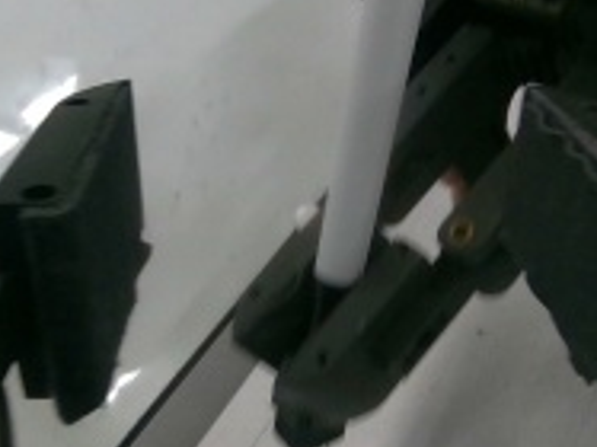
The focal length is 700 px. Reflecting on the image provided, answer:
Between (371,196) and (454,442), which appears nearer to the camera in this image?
(371,196)

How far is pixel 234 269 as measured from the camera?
245 mm

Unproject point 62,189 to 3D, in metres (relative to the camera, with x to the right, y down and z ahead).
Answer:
(-0.028, -0.004, 0.080)

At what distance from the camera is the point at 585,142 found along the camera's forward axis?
0.09m

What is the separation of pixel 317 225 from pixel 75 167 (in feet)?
0.32

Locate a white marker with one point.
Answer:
[378,84]

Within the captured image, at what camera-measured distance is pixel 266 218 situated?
0.848 ft

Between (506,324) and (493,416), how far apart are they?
0.04 metres

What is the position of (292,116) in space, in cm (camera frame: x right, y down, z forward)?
(-0.3, -4.3, 28.0)

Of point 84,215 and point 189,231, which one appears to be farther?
point 189,231

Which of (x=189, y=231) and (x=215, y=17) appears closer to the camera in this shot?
(x=189, y=231)

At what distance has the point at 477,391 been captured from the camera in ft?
0.84

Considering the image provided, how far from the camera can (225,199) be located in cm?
25.0

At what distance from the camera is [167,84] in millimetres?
248

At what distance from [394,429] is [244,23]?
165mm

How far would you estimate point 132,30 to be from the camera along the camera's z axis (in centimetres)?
24.6

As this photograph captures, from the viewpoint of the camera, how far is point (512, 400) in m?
0.25

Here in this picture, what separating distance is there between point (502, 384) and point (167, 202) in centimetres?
13.9
